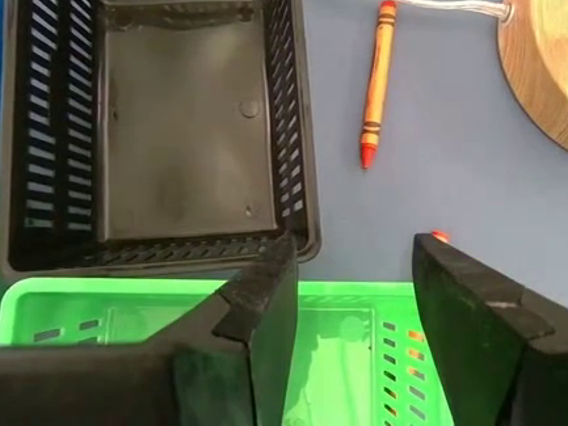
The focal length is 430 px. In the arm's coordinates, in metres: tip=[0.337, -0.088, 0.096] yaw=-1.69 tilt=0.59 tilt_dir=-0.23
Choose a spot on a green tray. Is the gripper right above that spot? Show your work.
Green tray: pixel (92, 315)
Where the gripper would land: (318, 273)
Offset right in the picture ≈ -0.098 m
Offset up in the picture ≈ -0.019 m
Picture right, in the arm's axes = (cos(yaw), sin(yaw)) = (cos(-1.69), sin(-1.69)) = (-0.119, -0.993)
Picture up, in the arm's axes = (-sin(yaw), cos(yaw)) = (0.993, -0.119)
Move = offset right * picture right + offset up * picture up = -0.098 * (-0.119, -0.993) + (-0.019) * (0.993, -0.119) = (-0.007, 0.100) m
New position = tip + move = (0.337, -0.088) + (-0.007, 0.100) = (0.330, 0.012) m
Length of the move = sqrt((-0.007)^2 + 0.100^2) = 0.100 m
Lined up (within 0.02 m)? 0.100 >= 0.02, so no
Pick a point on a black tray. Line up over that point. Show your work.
Black tray: pixel (158, 125)
Where the gripper would land: (318, 273)
Offset right in the picture ≈ -0.080 m
Offset up in the picture ≈ 0.071 m
Picture right, in the arm's axes = (cos(yaw), sin(yaw)) = (cos(-1.69), sin(-1.69)) = (-0.119, -0.993)
Picture up, in the arm's axes = (-sin(yaw), cos(yaw)) = (0.993, -0.119)
Move = offset right * picture right + offset up * picture up = -0.080 * (-0.119, -0.993) + 0.071 * (0.993, -0.119) = (0.080, 0.071) m
New position = tip + move = (0.337, -0.088) + (0.080, 0.071) = (0.417, -0.017) m
Length of the move = sqrt(0.080^2 + 0.071^2) = 0.107 m
Lined up before moving (within 0.02 m)? 0.107 >= 0.02, so no
